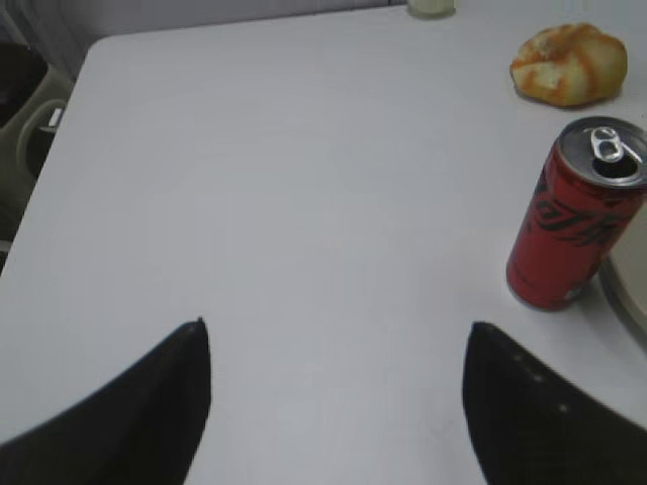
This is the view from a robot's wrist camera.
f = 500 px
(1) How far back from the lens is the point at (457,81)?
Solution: Roughly 0.525 m
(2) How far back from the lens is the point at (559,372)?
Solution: Roughly 0.338 m
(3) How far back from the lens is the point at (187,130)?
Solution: Roughly 0.524 m
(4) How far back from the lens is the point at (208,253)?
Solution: Roughly 0.427 m
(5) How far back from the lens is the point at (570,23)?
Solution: Roughly 0.568 m
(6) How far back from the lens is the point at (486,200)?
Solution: Roughly 0.428 m
